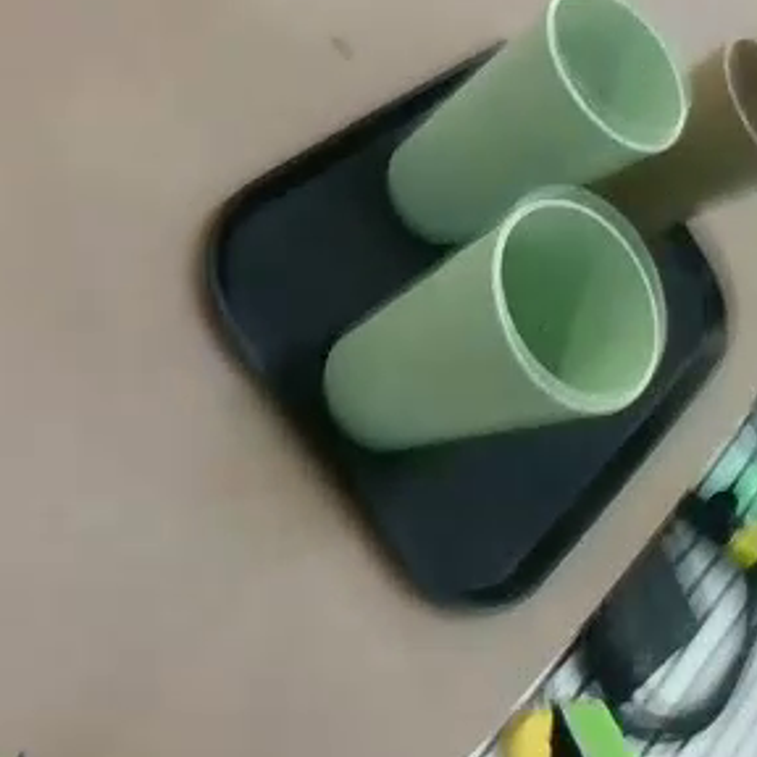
Edge to edge, the mint cup at (571, 266) spans 0.078 m.
